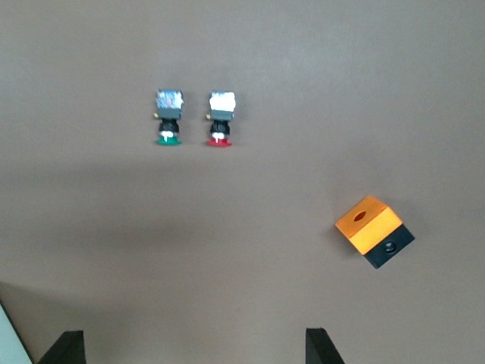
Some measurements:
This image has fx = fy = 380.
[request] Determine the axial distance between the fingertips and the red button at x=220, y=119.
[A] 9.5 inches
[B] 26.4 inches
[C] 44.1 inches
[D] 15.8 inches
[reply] [D] 15.8 inches
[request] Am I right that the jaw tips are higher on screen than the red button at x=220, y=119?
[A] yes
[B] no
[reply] [B] no
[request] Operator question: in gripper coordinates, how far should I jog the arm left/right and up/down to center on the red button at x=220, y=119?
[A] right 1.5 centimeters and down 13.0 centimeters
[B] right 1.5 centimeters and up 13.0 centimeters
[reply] [B] right 1.5 centimeters and up 13.0 centimeters
